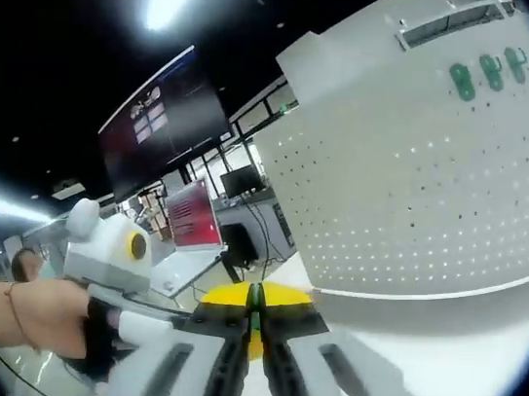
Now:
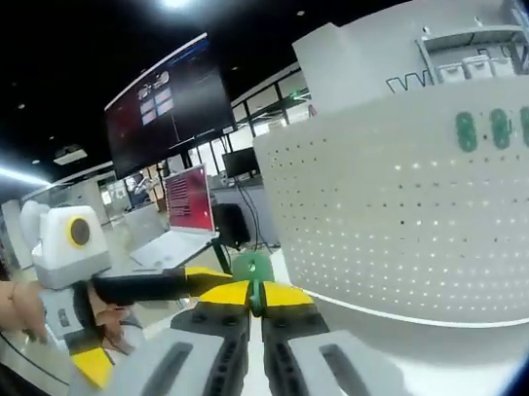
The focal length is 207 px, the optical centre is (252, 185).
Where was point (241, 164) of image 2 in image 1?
[240, 183]
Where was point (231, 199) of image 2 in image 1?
[234, 219]
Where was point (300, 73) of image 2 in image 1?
[287, 86]
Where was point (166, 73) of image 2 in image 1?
[157, 89]
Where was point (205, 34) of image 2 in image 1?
[192, 47]
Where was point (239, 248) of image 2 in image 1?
[248, 267]
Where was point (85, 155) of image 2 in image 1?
[83, 188]
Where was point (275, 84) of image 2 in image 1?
[263, 100]
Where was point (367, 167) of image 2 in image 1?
[375, 138]
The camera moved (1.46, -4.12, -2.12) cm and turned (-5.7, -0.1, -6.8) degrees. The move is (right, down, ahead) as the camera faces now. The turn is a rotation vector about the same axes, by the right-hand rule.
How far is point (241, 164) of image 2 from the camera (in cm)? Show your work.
Match in image 1: (240, 183)
Lens distortion: small
Corrected for the turn = (240, 183) rotated by (5.7, 0.1, 6.8) degrees = (242, 161)
Parallax in y = 161 - 164 = -3 px, too small to triangulate
Estimated depth ~ 297.4 cm
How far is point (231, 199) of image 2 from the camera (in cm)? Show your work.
Match in image 1: (234, 219)
Lens distortion: small
Corrected for the turn = (234, 219) rotated by (5.7, 0.1, 6.8) degrees = (232, 196)
Parallax in y = 196 - 199 = -3 px, too small to triangulate
Estimated depth ~ 281.8 cm
